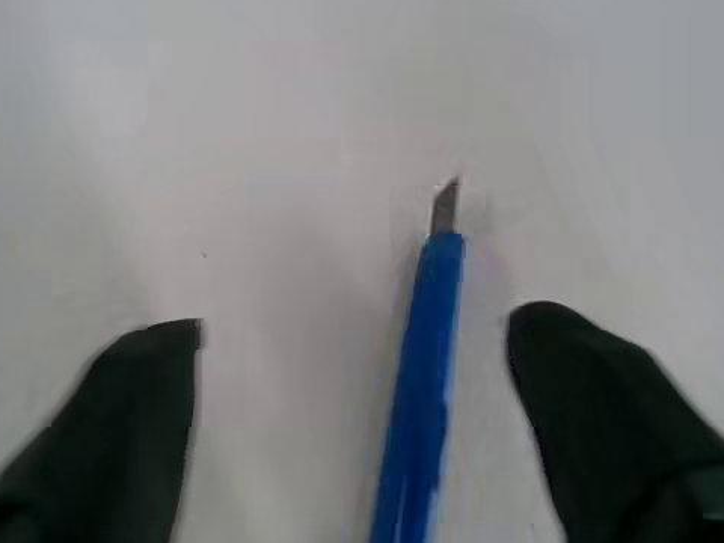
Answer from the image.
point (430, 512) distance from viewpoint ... 12 centimeters
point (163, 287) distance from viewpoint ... 15 centimeters
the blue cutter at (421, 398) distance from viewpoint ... 13 centimeters
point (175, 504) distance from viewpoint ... 8 centimeters
